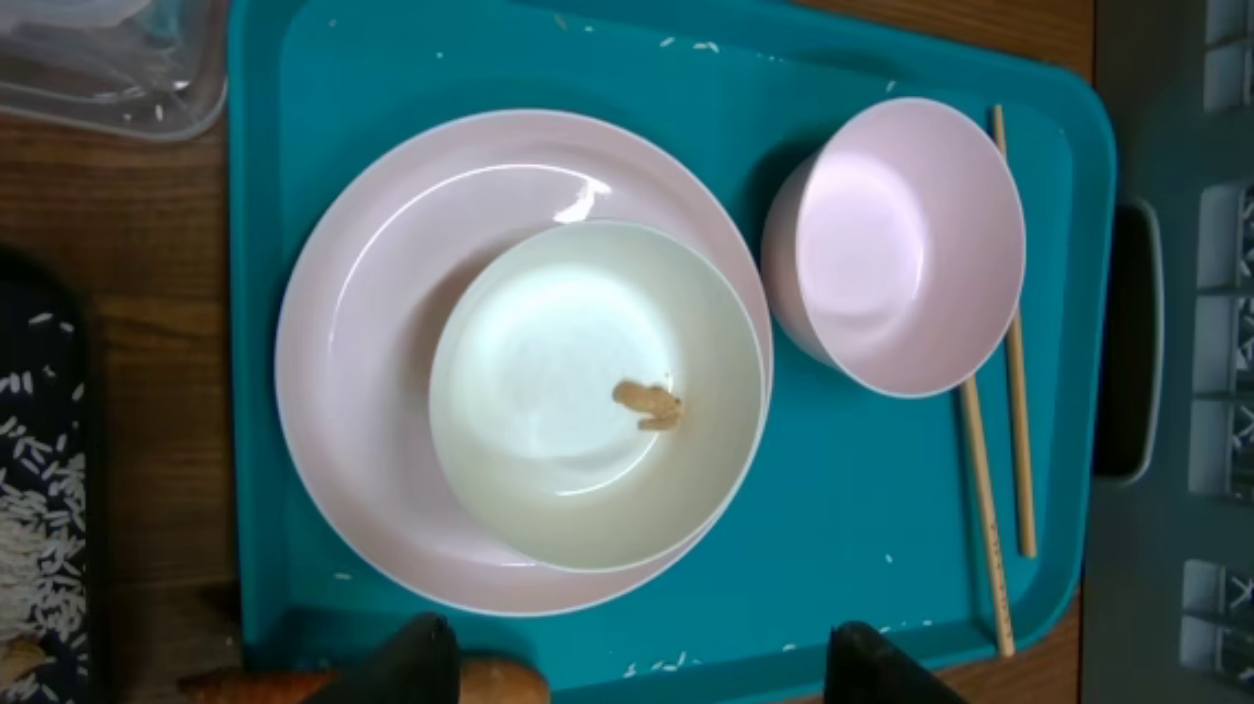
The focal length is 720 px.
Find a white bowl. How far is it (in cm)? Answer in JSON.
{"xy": [601, 308], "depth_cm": 28.1}
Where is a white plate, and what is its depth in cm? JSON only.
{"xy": [507, 174], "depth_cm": 25.5}
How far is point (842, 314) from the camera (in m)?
0.330
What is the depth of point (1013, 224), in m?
0.306
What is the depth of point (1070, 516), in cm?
39.4
